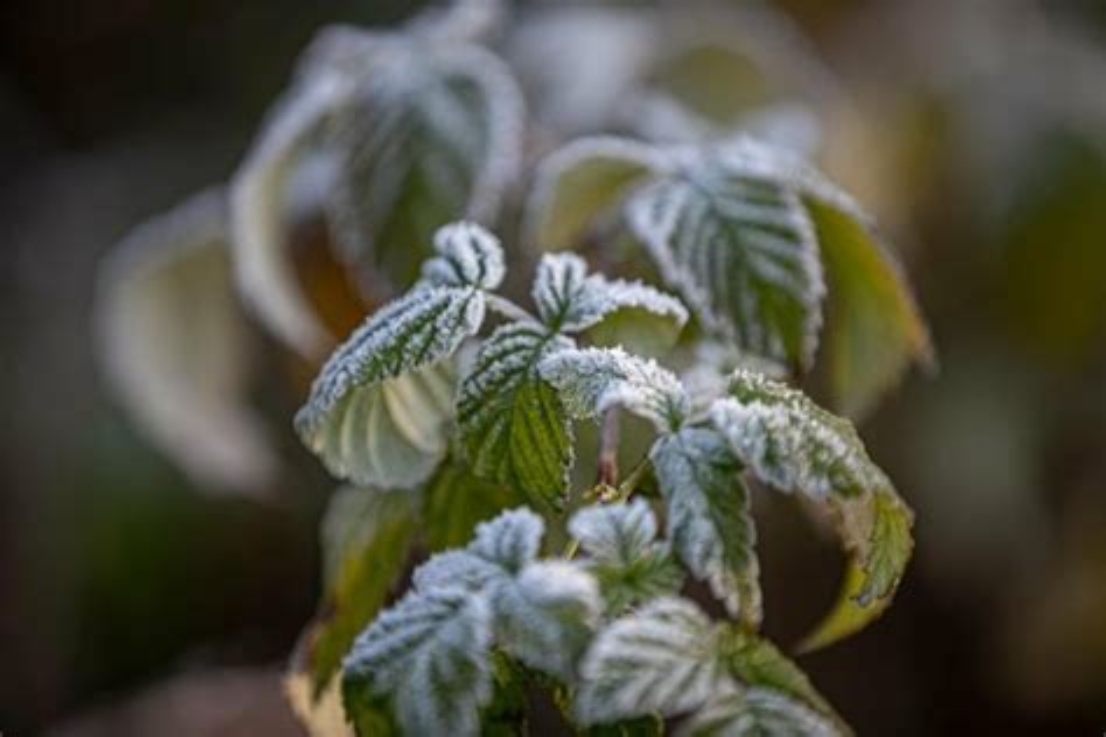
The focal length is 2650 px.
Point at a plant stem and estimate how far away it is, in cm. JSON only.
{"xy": [610, 448], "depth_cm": 44.5}
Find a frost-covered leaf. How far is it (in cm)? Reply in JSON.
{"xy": [183, 346], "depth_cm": 66.9}
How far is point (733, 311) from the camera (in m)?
0.47
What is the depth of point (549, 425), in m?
0.42
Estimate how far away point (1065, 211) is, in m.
0.78
